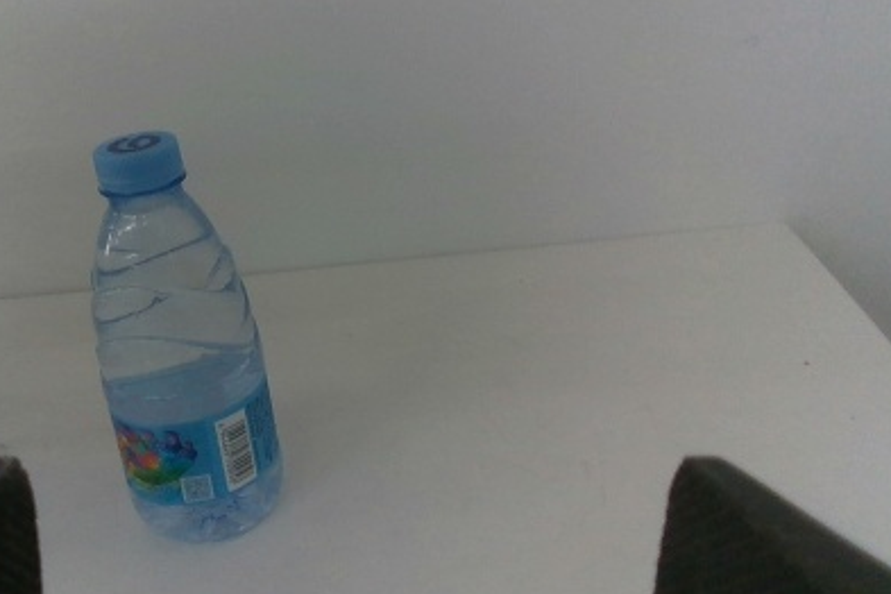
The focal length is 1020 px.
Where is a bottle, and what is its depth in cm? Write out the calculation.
Position in the image: (182, 354)
Edge pixels: (140, 135), (213, 539)
Size in pixels = sqrt((213 - 140)^2 + (539 - 135)^2) = 411 px
Real size: about 16.6 cm
Depth = focal length * real size / size in pixels = 1020 * 16.6 / 411 = 41.2 cm
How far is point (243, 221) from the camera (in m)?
0.66
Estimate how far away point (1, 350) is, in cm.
59.5
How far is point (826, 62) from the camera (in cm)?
57.6
